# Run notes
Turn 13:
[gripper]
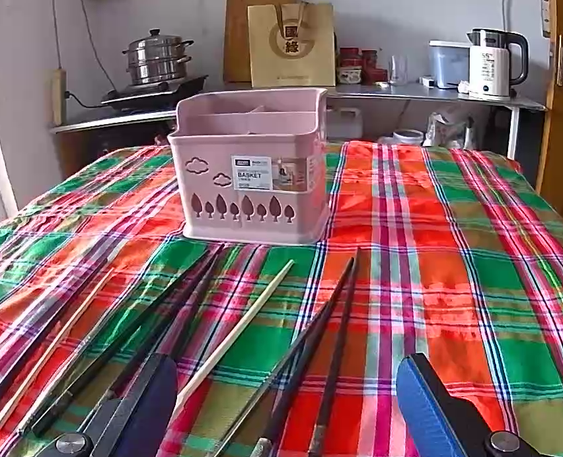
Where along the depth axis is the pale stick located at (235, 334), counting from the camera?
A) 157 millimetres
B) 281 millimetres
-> B
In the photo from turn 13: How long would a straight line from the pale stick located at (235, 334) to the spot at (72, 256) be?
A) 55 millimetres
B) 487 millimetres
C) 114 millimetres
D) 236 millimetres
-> D
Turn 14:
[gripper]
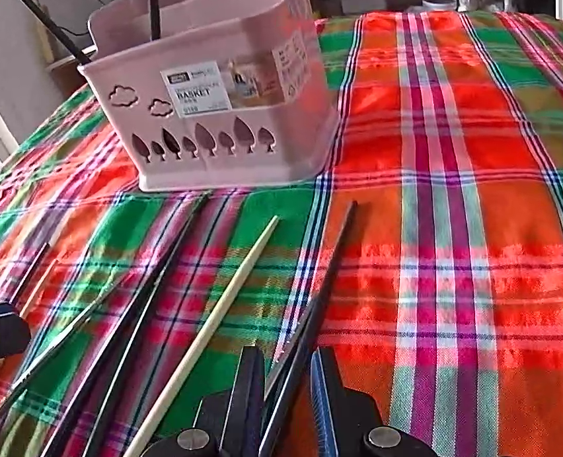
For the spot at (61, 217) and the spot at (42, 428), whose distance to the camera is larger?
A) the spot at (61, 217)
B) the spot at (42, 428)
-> A
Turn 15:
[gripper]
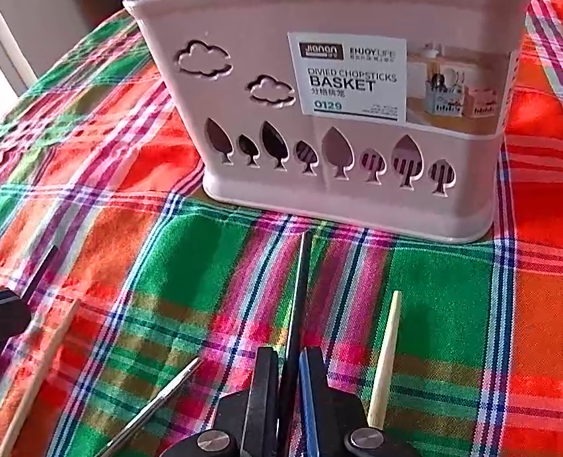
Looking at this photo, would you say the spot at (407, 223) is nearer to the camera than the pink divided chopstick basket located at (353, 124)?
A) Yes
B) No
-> B
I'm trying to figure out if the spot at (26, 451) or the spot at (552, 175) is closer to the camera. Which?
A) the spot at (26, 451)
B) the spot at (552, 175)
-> A
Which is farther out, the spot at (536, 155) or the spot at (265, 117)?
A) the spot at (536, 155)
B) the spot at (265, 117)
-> A
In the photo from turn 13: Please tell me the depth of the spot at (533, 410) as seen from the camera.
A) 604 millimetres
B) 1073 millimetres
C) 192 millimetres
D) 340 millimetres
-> C
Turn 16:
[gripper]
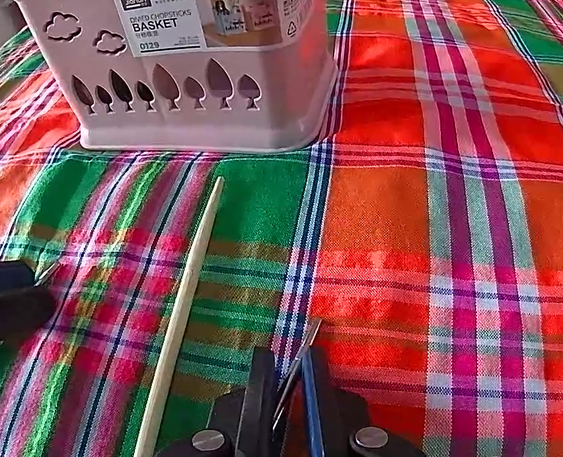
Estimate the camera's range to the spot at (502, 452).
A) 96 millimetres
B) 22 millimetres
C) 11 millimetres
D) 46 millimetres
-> A
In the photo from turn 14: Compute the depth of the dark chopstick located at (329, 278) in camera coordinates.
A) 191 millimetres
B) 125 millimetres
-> A
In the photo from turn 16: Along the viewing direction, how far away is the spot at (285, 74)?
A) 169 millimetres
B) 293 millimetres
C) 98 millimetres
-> A
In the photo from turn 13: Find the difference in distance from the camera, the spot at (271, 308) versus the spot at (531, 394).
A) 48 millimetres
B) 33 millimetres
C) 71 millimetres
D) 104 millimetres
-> D
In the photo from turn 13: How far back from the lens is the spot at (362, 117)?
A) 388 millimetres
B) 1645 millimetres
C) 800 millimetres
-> B
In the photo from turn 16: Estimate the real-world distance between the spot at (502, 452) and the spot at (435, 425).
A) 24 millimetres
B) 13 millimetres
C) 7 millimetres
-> A
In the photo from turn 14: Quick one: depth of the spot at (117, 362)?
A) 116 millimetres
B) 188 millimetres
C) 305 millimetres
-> B
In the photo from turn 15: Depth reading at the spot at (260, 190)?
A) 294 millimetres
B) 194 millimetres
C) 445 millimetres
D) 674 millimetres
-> B
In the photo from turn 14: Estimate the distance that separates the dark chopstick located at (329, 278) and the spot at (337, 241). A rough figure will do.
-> 22 millimetres
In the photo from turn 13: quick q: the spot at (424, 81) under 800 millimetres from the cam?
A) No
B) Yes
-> A
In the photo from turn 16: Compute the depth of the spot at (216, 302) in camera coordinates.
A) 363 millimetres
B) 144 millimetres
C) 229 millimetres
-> B
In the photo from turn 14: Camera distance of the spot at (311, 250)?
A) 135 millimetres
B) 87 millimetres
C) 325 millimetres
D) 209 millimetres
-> D
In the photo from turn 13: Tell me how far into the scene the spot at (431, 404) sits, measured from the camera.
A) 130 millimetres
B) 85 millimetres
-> B
